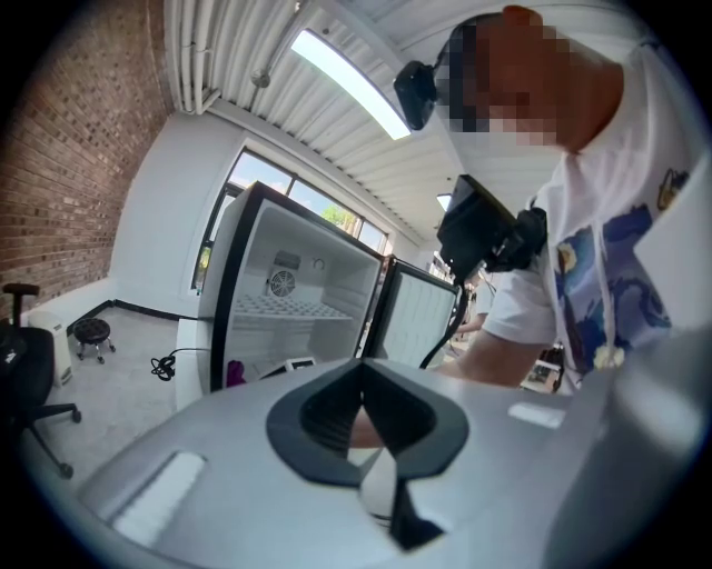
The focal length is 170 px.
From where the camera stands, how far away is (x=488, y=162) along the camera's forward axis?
129.5 cm

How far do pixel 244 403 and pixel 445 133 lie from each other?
5.914 feet

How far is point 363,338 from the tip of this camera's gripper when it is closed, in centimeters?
37.9

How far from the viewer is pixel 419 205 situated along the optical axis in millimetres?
2694

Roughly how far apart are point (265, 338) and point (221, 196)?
2.26 m

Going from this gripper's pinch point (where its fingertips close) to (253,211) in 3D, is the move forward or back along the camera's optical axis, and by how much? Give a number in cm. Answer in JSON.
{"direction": "forward", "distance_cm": 9.5}

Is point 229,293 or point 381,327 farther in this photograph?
point 381,327

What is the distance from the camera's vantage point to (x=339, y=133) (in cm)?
160.4

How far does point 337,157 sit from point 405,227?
7.176 feet

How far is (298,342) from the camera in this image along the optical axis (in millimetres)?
568

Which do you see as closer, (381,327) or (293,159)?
(381,327)

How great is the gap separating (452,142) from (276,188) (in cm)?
226.9

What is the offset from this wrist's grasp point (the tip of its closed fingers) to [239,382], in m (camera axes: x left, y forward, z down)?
(0.228, 0.138, 0.145)

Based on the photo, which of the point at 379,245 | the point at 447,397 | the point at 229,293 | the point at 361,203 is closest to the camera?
the point at 447,397

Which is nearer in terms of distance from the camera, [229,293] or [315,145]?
[229,293]

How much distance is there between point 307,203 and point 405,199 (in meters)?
1.67

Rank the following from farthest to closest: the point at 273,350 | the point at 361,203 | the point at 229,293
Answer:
the point at 361,203 → the point at 273,350 → the point at 229,293

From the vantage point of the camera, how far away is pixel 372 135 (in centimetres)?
152.2

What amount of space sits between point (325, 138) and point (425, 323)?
233.3 cm

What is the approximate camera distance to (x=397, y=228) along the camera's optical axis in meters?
3.54

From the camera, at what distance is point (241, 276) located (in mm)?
217

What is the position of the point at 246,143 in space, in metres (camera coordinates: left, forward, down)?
(1.467, 1.630, -1.798)

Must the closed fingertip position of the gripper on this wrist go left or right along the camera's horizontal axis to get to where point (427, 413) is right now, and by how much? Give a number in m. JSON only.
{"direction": "right", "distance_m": 0.021}

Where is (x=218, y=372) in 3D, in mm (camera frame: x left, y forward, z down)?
(226, 207, 156)

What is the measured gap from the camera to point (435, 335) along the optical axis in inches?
23.31

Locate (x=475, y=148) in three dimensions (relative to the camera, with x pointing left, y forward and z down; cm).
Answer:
(-118.9, 120.5, -130.1)

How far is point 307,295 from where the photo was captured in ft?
1.73
